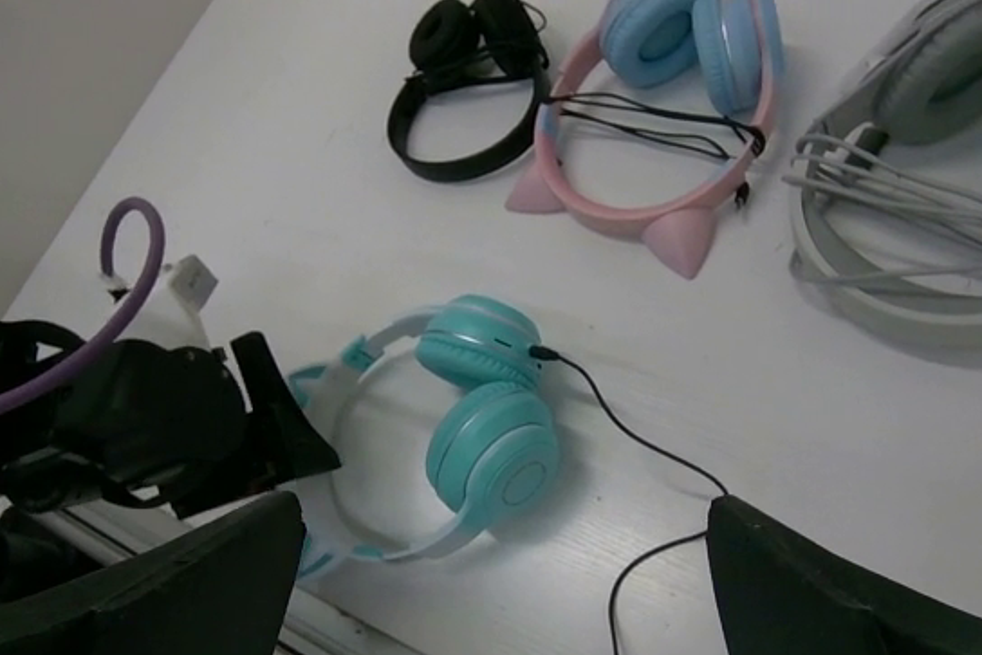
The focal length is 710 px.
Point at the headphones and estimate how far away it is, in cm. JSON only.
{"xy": [659, 33], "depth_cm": 51.6}
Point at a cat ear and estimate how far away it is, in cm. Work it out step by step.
Pixel: (679, 237)
Opposite edges: (645, 243), (712, 243)
Apparent span = 712 - 645 = 67 px
Real span ~ 4.6 cm
Depth = focal length * real span / apparent span = 710 * 4.6 / 67 = 48.7 cm
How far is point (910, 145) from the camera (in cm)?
46.8
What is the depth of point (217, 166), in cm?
71.9
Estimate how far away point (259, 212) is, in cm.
67.2
